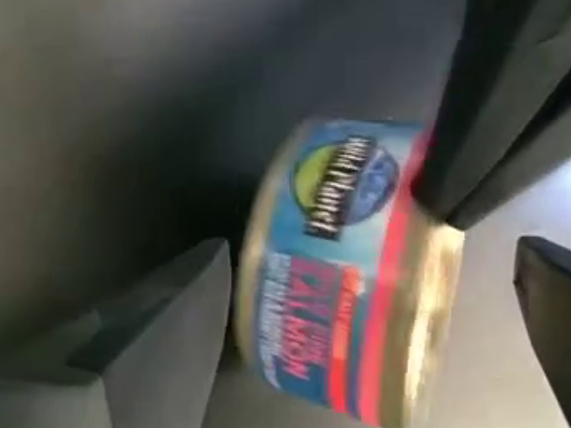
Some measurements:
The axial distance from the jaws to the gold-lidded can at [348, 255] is 8mm.
